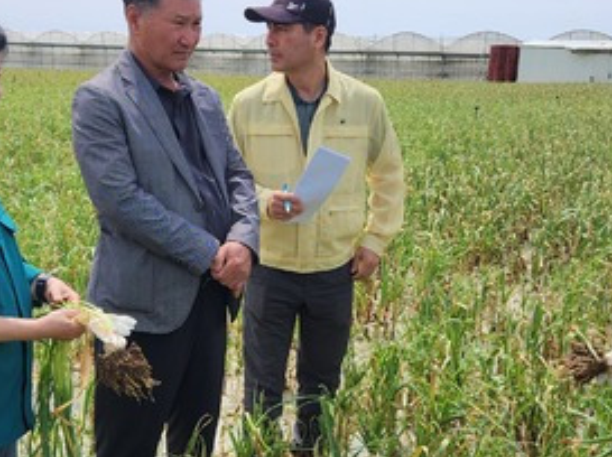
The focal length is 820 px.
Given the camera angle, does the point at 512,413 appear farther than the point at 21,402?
Yes

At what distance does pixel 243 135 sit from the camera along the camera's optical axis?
376 centimetres

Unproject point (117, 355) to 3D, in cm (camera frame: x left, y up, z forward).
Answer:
(57, -38, 244)

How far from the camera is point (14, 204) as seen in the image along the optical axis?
25.7 feet

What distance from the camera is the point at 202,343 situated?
117 inches

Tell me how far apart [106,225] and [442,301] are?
2264 mm

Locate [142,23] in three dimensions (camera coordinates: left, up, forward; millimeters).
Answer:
(547, 680, 2791)

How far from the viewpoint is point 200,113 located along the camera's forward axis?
9.99 feet

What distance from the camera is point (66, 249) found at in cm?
596

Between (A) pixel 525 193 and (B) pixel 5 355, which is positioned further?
(A) pixel 525 193

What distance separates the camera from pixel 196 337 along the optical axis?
9.71 ft

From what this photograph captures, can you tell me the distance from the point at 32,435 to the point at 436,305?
268cm

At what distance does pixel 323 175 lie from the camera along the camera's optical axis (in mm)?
3343

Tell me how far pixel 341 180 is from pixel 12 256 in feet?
5.50

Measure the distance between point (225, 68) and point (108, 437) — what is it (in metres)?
57.0

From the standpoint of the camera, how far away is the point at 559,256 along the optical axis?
22.9ft

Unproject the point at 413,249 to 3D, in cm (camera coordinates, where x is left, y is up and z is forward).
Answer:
(-79, -16, 605)

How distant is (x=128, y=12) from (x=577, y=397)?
247 centimetres

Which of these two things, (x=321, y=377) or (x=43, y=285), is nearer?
(x=43, y=285)

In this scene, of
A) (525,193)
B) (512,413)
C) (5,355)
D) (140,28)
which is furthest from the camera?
(525,193)

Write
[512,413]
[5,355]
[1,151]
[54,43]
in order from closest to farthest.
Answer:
[5,355], [512,413], [1,151], [54,43]

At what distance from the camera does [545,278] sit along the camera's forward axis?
6371mm

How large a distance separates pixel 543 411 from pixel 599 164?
28.3 feet
